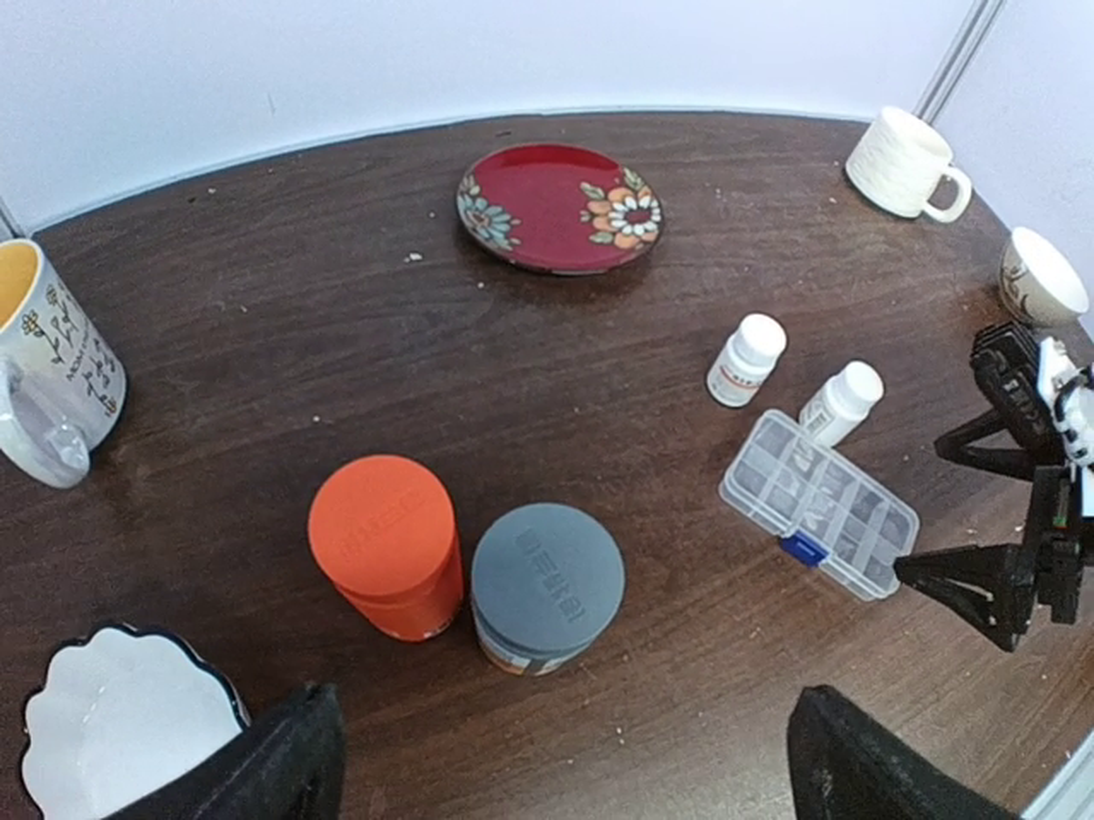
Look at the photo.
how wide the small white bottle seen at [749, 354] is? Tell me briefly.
The small white bottle seen at [749, 354]: about 3.2 cm.
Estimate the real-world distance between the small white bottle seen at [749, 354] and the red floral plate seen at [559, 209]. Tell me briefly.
approx 19.7 cm
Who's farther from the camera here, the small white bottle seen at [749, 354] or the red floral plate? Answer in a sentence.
I think the red floral plate.
